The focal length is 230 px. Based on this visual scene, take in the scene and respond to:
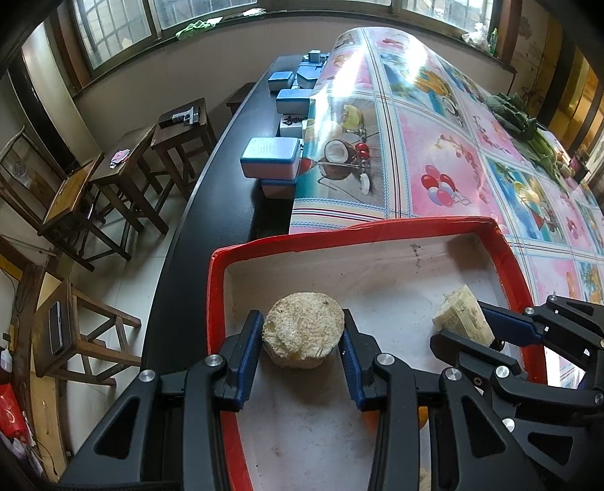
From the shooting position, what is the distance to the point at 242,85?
98.5 cm

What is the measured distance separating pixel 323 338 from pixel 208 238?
116 millimetres

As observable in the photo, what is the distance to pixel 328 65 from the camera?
231mm

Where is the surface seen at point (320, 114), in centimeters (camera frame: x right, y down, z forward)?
(2.0, -13.2, 18.9)

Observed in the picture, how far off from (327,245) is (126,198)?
1.531 meters

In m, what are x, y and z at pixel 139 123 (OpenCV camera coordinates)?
(-1.017, -0.834, 1.033)

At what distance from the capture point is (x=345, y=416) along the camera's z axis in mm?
104

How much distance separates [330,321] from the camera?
0.333 ft

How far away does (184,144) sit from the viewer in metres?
1.147

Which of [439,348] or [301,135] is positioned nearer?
[439,348]

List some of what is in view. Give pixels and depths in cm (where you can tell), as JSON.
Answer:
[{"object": "red tray", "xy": [506, 261]}, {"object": "short round chunk", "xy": [302, 331], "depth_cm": 9.8}]

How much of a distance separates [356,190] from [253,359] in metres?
0.131

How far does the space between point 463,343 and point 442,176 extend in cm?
15.7

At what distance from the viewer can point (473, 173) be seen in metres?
0.192

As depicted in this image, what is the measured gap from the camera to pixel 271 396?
0.110 metres

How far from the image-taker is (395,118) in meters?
0.184

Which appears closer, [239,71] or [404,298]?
[404,298]

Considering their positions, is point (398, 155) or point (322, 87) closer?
point (398, 155)
